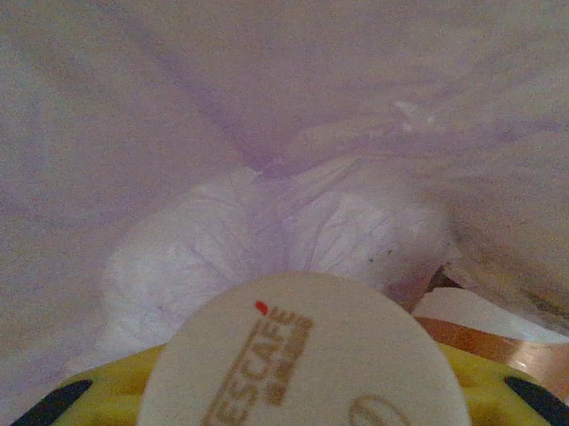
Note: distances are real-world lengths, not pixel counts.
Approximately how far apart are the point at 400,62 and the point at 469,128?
0.046m

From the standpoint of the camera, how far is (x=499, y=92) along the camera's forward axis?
6.58 inches

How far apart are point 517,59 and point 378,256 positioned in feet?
0.382

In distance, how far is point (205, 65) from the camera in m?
0.161

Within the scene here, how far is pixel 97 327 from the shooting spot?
166 millimetres

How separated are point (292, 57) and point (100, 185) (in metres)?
0.108

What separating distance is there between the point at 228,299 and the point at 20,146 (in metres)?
0.157

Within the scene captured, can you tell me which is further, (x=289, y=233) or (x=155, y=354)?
(x=289, y=233)

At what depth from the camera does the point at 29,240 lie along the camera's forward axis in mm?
163

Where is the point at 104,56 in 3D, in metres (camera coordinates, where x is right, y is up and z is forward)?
(-0.085, 0.073, 0.159)

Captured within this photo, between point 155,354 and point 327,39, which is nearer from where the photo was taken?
point 155,354

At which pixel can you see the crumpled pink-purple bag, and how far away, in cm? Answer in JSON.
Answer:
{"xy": [267, 222], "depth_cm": 16.6}

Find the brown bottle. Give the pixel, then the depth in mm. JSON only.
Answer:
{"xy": [489, 341], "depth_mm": 111}

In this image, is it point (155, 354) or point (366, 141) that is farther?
point (366, 141)

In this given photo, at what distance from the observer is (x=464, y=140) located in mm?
168

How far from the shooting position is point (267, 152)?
16.4 cm

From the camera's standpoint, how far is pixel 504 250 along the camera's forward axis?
172mm

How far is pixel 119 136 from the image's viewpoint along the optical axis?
161 mm

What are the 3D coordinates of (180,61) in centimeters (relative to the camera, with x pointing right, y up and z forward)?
(-5.0, 7.0, 16.0)
